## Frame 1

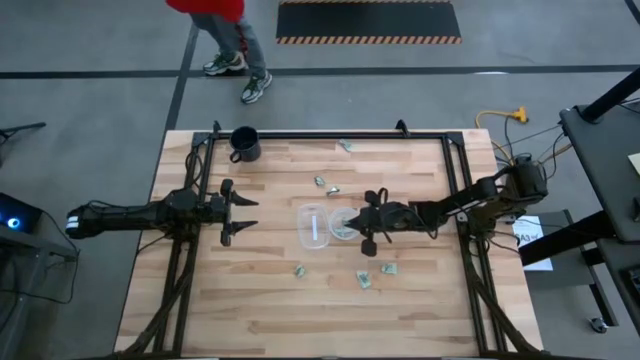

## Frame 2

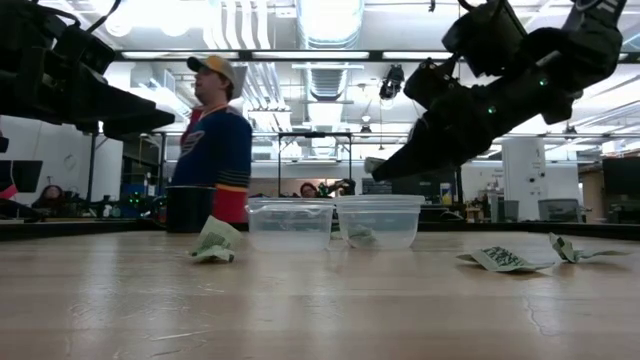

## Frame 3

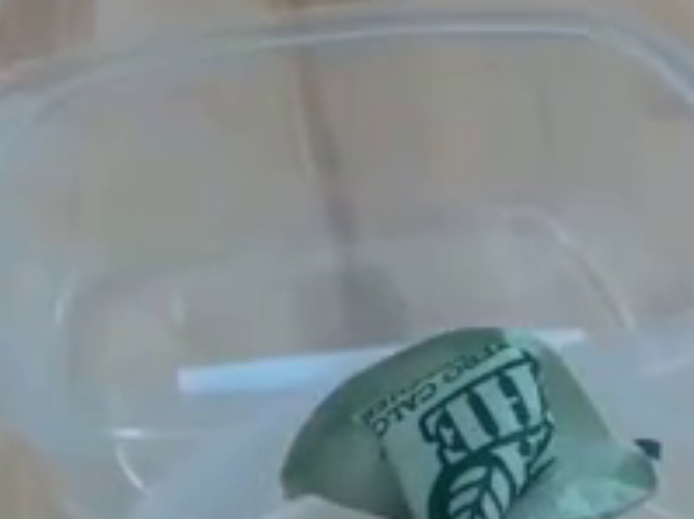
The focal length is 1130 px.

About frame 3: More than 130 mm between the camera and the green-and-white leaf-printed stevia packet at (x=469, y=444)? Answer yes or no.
no

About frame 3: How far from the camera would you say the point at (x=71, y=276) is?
approx. 243 mm

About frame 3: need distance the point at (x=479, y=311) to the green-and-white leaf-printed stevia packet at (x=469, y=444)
approx. 144 mm

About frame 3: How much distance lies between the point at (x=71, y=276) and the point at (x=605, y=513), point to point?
approx. 167 mm

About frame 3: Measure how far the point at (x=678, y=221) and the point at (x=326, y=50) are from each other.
approx. 104 mm

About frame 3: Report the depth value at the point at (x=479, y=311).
approx. 241 mm

